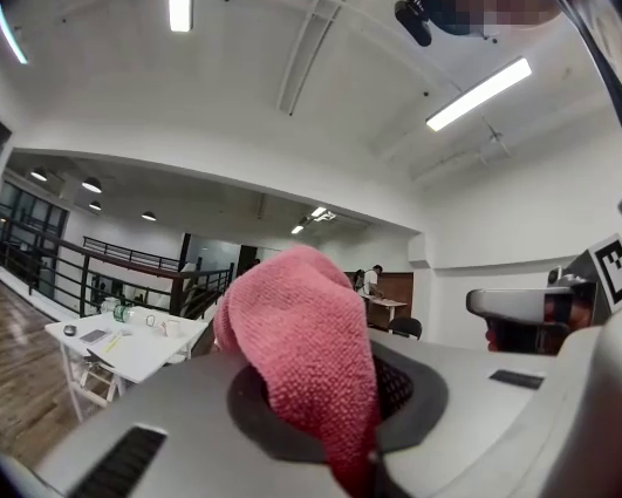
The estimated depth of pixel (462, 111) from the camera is 1.03 m.
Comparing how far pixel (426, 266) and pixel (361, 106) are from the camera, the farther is pixel (426, 266).
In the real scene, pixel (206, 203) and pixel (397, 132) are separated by 6.06 m, point to point.
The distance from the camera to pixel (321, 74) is 1.52 m.
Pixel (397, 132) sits 2.07 m from the camera.
